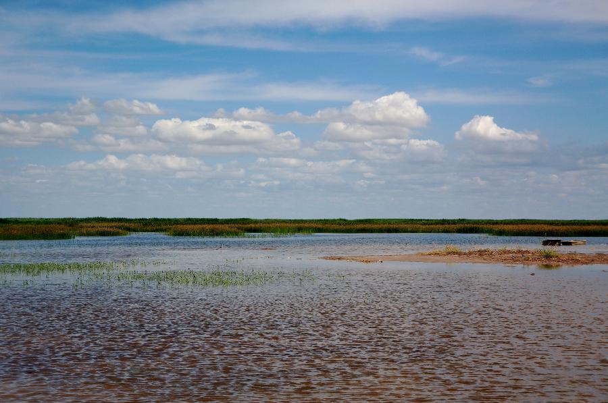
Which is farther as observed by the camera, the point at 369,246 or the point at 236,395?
the point at 369,246

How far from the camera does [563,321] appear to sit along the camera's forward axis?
64.5 feet

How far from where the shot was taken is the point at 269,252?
5459cm

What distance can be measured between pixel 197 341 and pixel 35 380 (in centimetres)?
483

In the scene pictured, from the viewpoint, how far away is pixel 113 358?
14.9m

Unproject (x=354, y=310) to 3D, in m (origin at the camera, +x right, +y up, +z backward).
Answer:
(1.89, -4.08, -22.25)

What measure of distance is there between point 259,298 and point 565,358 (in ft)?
44.4

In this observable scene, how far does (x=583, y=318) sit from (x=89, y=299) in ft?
63.6

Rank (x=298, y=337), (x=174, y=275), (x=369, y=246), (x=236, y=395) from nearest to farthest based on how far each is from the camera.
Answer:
1. (x=236, y=395)
2. (x=298, y=337)
3. (x=174, y=275)
4. (x=369, y=246)

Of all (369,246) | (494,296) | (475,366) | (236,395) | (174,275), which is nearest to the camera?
(236,395)

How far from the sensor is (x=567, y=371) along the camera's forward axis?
13.5 meters

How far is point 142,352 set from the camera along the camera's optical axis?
15.6 m

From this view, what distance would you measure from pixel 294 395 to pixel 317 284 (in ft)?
61.0

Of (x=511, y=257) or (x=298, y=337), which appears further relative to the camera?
(x=511, y=257)

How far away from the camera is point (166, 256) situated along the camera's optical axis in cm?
5016

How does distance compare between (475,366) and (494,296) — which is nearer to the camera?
(475,366)

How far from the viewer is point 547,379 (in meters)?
12.9

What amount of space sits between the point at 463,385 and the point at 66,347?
10.5m

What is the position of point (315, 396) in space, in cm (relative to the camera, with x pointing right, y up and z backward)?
(22, -390, -1184)

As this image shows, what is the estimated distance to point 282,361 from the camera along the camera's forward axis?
47.9ft

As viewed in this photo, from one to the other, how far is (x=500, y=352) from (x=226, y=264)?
2824 centimetres

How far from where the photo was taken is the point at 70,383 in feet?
42.0

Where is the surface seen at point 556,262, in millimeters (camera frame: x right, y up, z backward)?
(18083, -4346, -42344)
